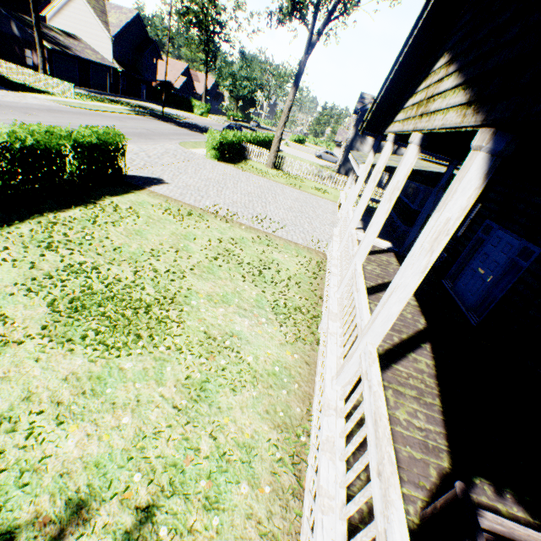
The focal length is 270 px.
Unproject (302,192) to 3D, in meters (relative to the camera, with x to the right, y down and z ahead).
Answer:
(2.30, -5.67, 19.62)

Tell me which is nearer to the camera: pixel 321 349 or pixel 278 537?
pixel 278 537

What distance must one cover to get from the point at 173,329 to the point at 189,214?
6.11 m

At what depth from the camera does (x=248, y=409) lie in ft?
14.4

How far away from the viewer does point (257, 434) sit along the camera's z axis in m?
4.11

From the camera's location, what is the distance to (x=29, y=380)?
3848 mm

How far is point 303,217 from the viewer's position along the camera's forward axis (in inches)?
564

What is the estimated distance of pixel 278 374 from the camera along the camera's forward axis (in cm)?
518

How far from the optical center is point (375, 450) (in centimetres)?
239

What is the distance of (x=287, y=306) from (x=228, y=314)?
5.58ft

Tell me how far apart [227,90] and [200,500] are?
7826 cm

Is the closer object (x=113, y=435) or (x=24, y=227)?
(x=113, y=435)

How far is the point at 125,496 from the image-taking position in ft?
10.2

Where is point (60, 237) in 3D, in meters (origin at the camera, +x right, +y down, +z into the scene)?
(-5.38, -0.85, 6.92)

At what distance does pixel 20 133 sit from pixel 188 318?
7.27 meters

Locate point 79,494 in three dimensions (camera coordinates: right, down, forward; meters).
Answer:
(-2.12, 2.49, 3.01)

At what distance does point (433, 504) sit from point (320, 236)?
10.7m

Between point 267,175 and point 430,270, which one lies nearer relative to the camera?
point 430,270

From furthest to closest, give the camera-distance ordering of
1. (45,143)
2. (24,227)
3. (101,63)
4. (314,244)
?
1. (101,63)
2. (314,244)
3. (45,143)
4. (24,227)

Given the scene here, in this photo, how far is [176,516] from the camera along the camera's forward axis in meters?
3.08

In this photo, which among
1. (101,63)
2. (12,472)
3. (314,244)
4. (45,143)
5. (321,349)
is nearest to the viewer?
(12,472)

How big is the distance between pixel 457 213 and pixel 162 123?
3348cm

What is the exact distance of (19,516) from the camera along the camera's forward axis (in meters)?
2.75
